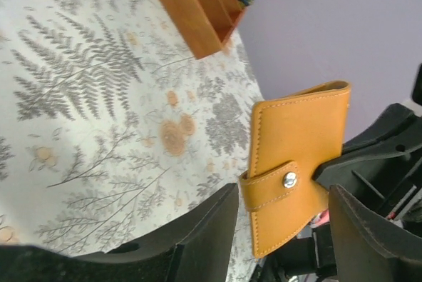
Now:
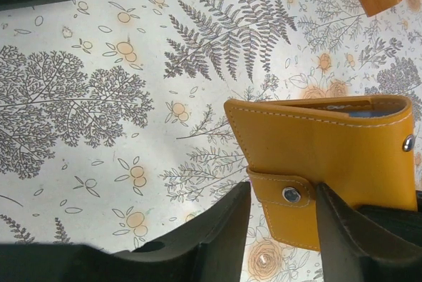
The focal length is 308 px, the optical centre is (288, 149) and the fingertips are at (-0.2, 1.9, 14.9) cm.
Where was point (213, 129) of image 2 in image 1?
[86, 171]
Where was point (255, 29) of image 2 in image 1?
[108, 68]
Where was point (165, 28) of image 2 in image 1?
[9, 65]
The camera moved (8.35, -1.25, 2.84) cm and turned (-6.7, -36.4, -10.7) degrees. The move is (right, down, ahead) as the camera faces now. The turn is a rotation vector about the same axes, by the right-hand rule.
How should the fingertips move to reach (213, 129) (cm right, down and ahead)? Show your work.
In image 1: (86, 171)
Lens distortion: small
Without the rotation = (86, 171) rotated by (6.7, 36.4, 10.7) degrees = (307, 118)
Disparity in x = 307 - 213 = 94 px
Pixels from centre = 307 - 288 = 19 px
Depth = (focal length * move right - pixels from centre * move ahead) / disparity = (308 * 8.35 - 19 * 2.84) / 94 = (2571.8 - 53.96) / 94 = 2517.84 / 94 = 26.8 cm
Right of the camera = (x - centre x) * depth / focal length = (213 - 288) * 26.8 / 308 = -6.5 cm
Down from the camera = (y - centre y) * depth / focal length = (129 - 149) * 26.8 / 308 = -1.7 cm
Offset = (right, down, depth) - fingertips = (-6.5, -1.7, 26.8) - (-0.2, 1.9, 14.9) = (-6.3, -3.6, 11.9) cm
Is that point where the fingertips would close? no
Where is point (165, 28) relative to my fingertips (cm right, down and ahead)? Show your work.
In image 1: (9, 65)
Lens distortion: small
Without the rotation = (9, 65) rotated by (6.7, 36.4, 10.7) degrees = (269, 27)
Disparity in x = 269 - 165 = 104 px
Pixels from centre = 269 - 288 = -19 px
Depth = (focal length * move right - pixels from centre * move ahead) / disparity = (308 * 8.35 - (-19) * 2.84) / 104 = (2571.8 - (-53.96)) / 104 = 2625.76 / 104 = 25.2 cm
Right of the camera ~ -10.2 cm
Down from the camera ~ -10.0 cm
Offset = (right, down, depth) - fingertips = (-10.2, -10.0, 25.2) - (-0.2, 1.9, 14.9) = (-10.0, -11.9, 10.3) cm
Is that point where the fingertips would close? no
